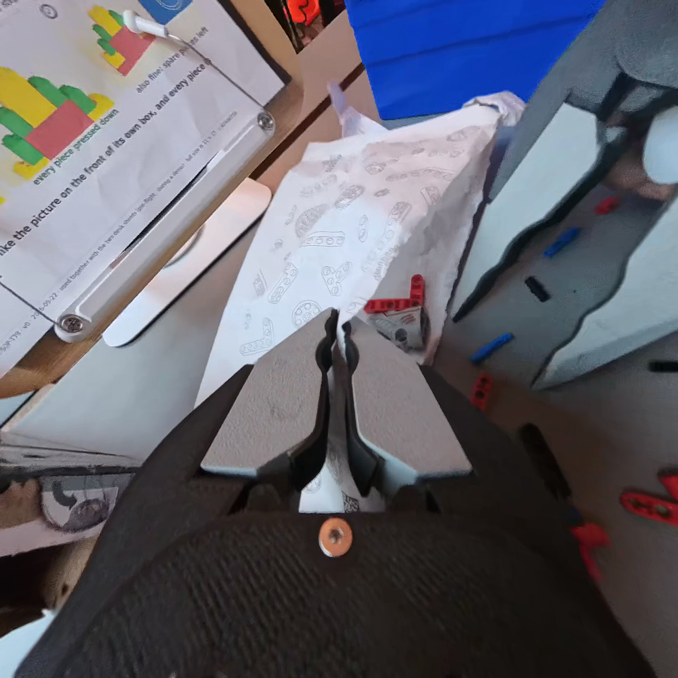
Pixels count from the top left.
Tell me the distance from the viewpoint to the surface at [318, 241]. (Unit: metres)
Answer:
0.153 metres
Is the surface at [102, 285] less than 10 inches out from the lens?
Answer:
yes
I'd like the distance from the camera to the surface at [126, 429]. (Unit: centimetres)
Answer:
22.5 centimetres
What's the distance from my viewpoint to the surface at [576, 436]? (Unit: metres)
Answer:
0.130 metres
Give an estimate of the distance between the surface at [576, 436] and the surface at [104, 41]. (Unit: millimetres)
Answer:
343 millimetres
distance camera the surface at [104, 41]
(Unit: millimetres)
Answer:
175 millimetres
